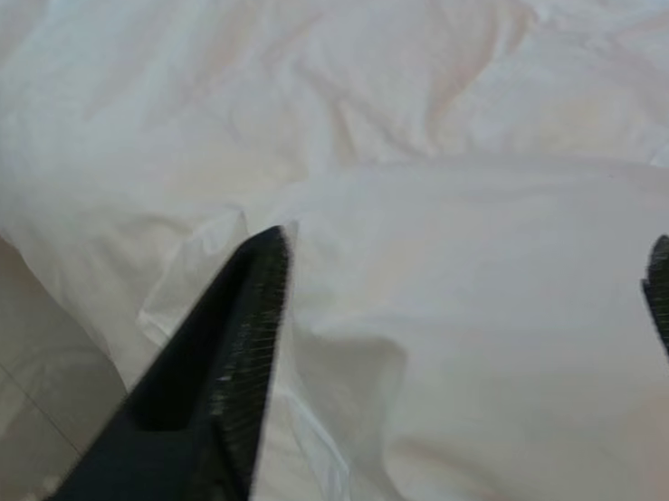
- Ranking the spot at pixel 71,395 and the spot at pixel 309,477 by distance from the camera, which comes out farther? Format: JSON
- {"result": "spot at pixel 71,395"}
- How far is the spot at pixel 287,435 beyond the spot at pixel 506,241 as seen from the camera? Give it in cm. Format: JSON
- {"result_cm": 13.3}
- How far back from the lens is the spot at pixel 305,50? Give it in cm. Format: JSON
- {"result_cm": 50.0}
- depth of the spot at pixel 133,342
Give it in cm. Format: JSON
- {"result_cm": 49.2}
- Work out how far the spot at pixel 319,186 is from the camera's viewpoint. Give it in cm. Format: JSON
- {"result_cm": 36.6}
